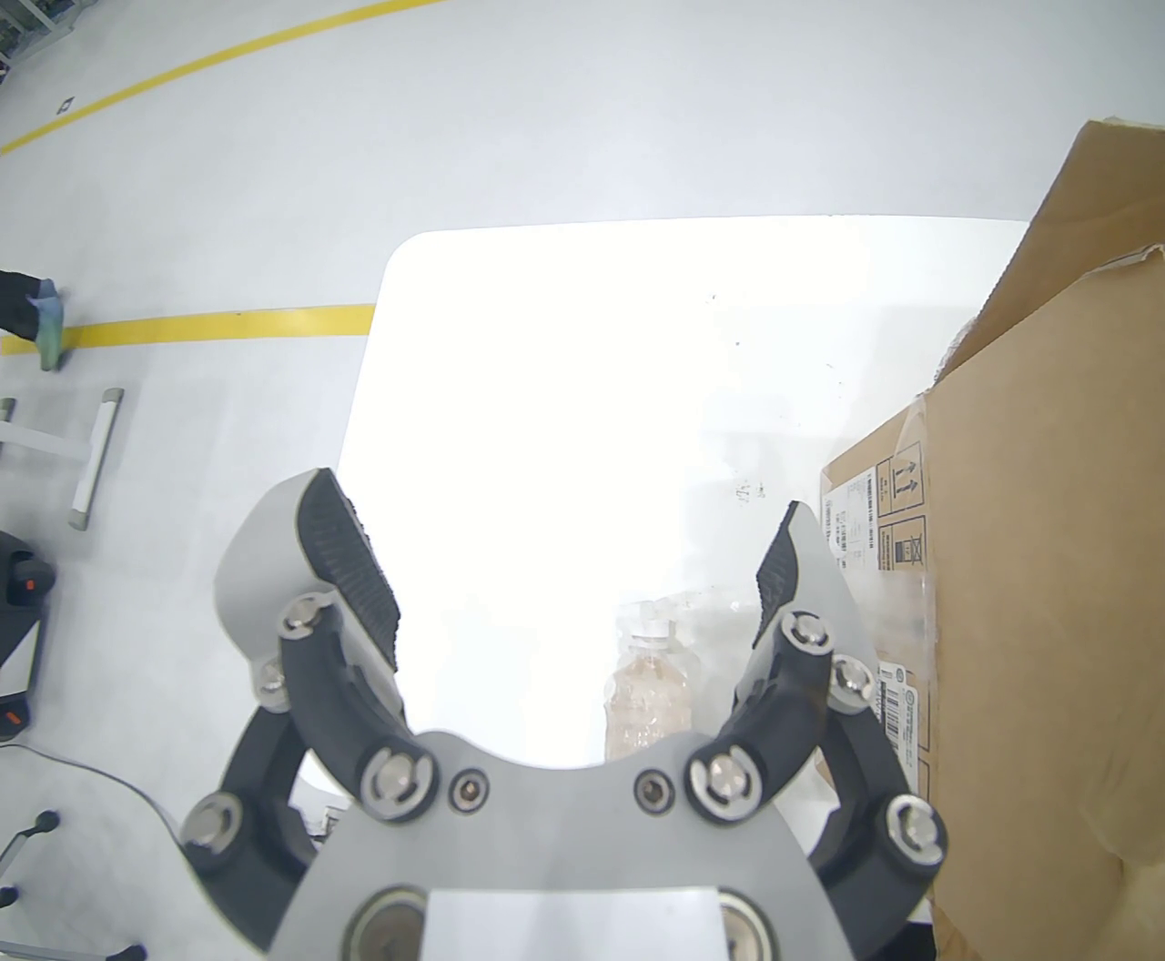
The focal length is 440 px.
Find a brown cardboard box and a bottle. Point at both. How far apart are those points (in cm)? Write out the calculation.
Brown cardboard box: pixel (1041, 451), depth ≈ 13.6 cm
Bottle: pixel (649, 705), depth ≈ 32.0 cm
Gap across the image ≈ 20.1 cm
Depth gap = 32.0 - 13.6 = 18.4 cm
Straight-line distance = sqrt(gap across the image^2 + depth gap^2) = sqrt(20.1^2 + 18.4^2) = 27.3 cm
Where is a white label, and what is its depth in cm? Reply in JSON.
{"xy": [851, 505], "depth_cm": 29.3}
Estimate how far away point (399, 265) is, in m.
0.506
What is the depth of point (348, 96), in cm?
153.7
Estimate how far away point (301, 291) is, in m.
1.342
